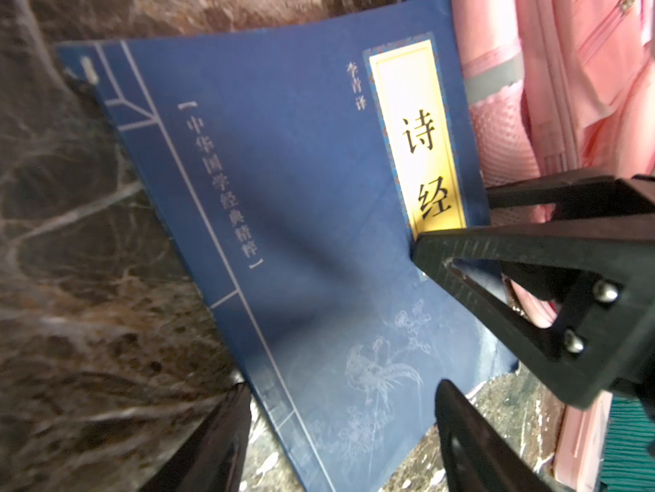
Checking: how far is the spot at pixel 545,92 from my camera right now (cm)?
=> About 13.7 cm.
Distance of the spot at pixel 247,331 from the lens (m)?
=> About 0.094 m.
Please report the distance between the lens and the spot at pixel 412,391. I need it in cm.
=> About 13.2 cm.
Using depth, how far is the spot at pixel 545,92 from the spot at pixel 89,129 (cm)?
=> About 19.5 cm.
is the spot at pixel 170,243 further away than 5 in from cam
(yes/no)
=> No.
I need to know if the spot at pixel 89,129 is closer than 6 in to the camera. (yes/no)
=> Yes.
